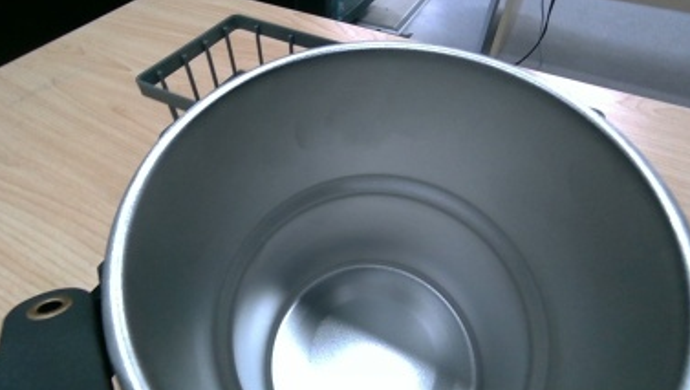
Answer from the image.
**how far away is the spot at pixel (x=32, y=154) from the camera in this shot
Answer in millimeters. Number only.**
320

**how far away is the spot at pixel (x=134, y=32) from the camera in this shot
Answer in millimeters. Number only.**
455

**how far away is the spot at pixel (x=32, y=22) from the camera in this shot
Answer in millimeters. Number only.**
795

